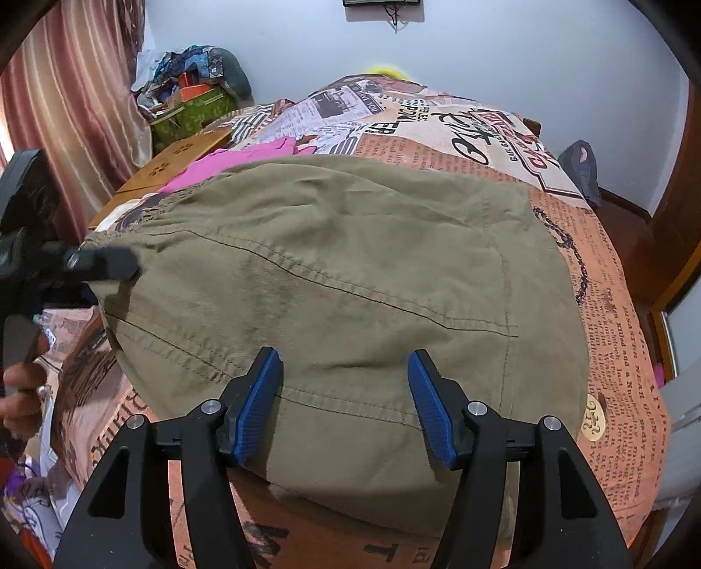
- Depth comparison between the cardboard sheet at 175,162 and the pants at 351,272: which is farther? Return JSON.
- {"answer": "cardboard sheet"}
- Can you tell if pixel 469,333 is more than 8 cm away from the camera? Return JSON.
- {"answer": true}
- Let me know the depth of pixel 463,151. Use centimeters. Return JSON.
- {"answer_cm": 32.9}
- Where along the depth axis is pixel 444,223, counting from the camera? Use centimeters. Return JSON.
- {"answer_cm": 19.1}
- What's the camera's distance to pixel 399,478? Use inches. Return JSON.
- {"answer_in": 3.4}
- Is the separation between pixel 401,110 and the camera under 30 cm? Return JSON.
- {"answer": false}
